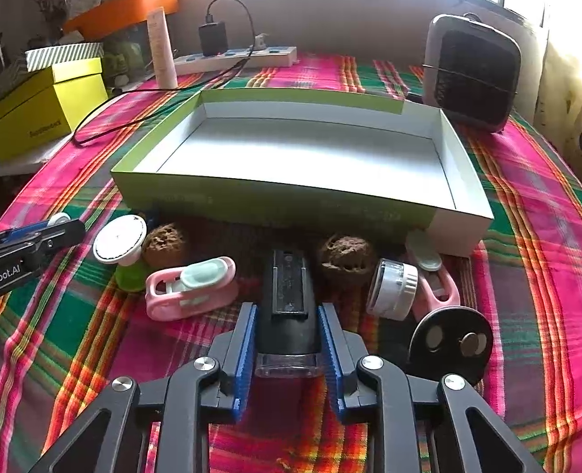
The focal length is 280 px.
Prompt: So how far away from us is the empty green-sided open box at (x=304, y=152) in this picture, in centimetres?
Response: About 21.7 cm.

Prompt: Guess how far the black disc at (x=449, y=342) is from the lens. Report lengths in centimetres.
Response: About 9.7 cm.

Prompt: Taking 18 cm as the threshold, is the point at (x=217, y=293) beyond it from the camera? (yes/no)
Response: No.

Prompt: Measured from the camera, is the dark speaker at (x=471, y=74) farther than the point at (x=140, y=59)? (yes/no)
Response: No.

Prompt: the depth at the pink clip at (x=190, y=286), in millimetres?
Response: About 117 mm.

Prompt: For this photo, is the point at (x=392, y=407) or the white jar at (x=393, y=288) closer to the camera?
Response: The point at (x=392, y=407).

